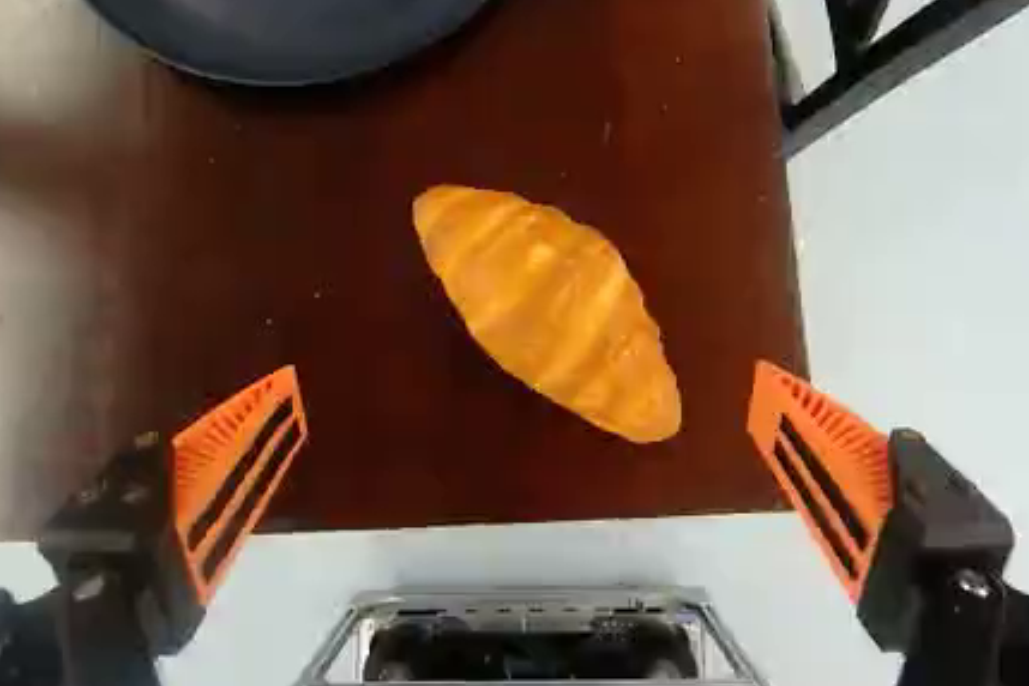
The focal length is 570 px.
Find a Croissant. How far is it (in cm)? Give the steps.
Position in the image: (543, 289)
Opposite edges: (481, 190), (635, 440)
Apparent size = √((635 - 481)² + (440 - 190)²) = 294 px
Real size ≈ 12.1 cm
Distance = focal length × real size / apparent size = 570 × 12.1 / 294 = 23.5 cm
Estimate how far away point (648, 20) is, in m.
0.28
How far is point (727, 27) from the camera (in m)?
0.28
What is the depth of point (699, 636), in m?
0.88
